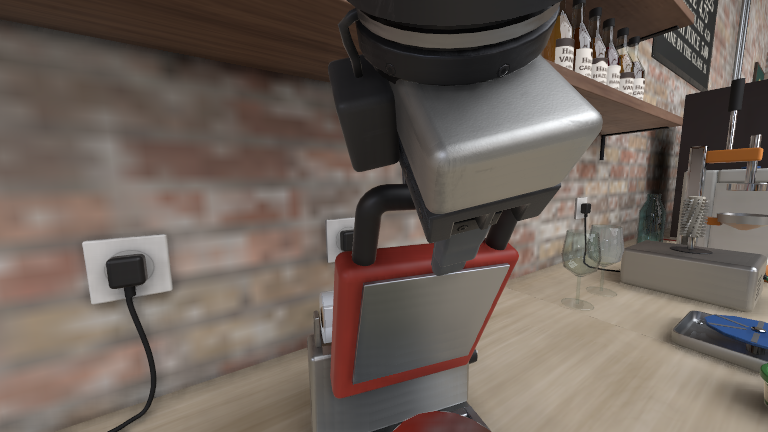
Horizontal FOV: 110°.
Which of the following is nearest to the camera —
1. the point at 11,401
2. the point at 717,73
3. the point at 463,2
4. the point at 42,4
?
the point at 463,2

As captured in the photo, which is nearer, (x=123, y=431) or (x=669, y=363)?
(x=123, y=431)

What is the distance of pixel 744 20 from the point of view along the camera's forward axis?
219.8 cm

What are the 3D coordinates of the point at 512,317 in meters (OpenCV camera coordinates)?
(0.293, 0.232, 0.618)

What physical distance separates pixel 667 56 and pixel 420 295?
2.105 m

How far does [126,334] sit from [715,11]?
3397 mm

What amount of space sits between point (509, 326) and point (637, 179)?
1.363m

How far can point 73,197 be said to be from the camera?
33.8cm

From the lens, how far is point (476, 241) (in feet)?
0.444

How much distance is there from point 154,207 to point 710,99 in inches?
80.08

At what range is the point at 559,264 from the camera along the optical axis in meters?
1.003

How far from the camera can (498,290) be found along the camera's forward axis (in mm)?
244

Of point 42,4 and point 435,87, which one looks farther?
point 42,4

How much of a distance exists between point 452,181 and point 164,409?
526 millimetres

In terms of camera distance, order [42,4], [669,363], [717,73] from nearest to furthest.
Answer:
1. [42,4]
2. [669,363]
3. [717,73]

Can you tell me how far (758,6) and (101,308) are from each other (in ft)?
17.391

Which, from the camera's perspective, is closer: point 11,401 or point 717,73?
point 11,401

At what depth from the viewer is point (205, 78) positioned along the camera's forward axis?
1.304ft

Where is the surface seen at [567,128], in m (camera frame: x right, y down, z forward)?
(0.046, -0.022, 0.068)

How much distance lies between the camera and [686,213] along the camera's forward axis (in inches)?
29.36

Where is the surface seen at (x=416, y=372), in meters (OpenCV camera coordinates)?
(0.034, 0.165, 0.286)

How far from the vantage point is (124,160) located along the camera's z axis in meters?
0.359

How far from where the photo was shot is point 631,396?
388 millimetres
